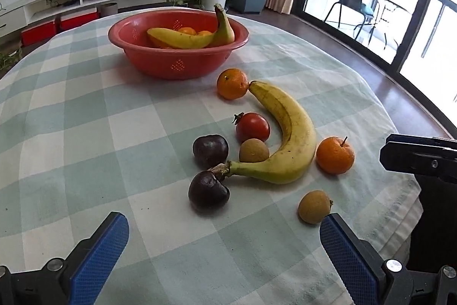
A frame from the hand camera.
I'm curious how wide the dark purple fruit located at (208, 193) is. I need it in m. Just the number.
0.028

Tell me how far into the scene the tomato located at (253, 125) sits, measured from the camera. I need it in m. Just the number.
0.213

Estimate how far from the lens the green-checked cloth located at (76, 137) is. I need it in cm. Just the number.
20.4

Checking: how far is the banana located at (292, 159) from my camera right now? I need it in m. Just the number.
0.188

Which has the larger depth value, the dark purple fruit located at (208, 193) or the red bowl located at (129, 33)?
red bowl

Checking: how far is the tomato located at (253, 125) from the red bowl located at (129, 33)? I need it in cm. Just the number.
24.6

